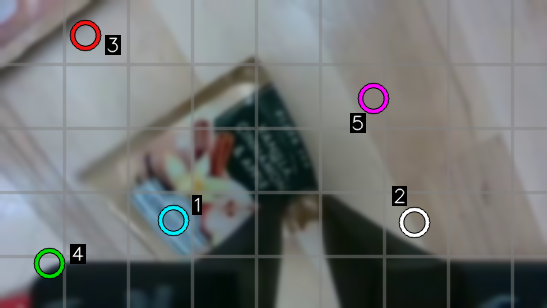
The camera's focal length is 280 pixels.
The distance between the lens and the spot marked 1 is 107 millimetres.
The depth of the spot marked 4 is 114 millimetres.
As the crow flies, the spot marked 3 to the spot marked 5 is 101 millimetres.
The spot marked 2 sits 109 millimetres from the camera.
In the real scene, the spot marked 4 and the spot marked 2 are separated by 150 millimetres, point to point.
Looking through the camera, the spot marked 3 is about 93 millimetres away.
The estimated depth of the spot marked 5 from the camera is 98 millimetres.
